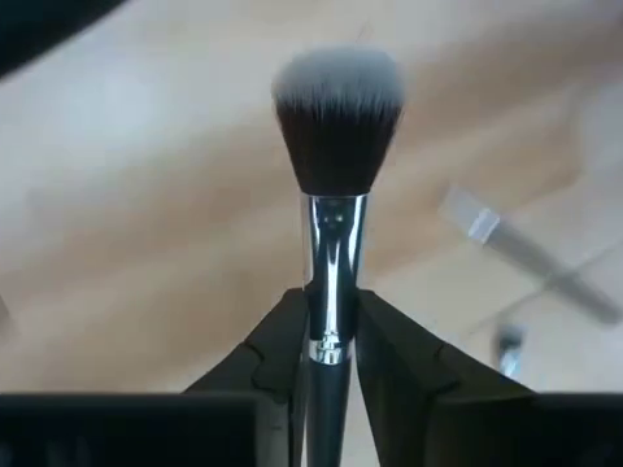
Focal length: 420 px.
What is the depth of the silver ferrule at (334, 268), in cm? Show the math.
True span ≈ 3.9 cm
Endpoints: (334, 197), (334, 363)
Span in pixels = 363 - 197 = 166 px
Distance from the camera = focal length * true span / span in pixels = 420 * 3.9 / 166 = 9.9 cm
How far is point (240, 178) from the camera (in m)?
0.161
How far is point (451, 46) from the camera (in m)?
0.179
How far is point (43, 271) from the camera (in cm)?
14.5
